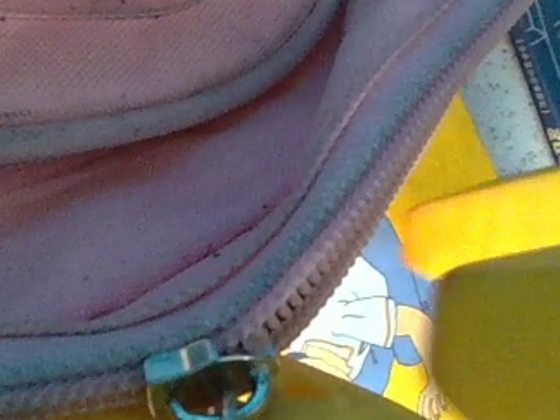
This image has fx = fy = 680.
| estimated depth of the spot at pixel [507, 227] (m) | 0.172 |
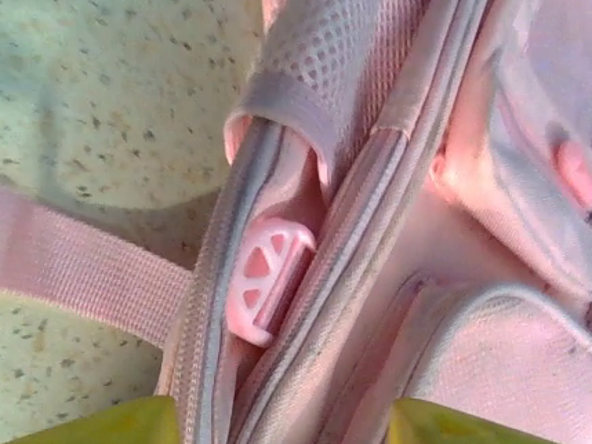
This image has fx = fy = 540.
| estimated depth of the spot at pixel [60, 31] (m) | 0.144 |
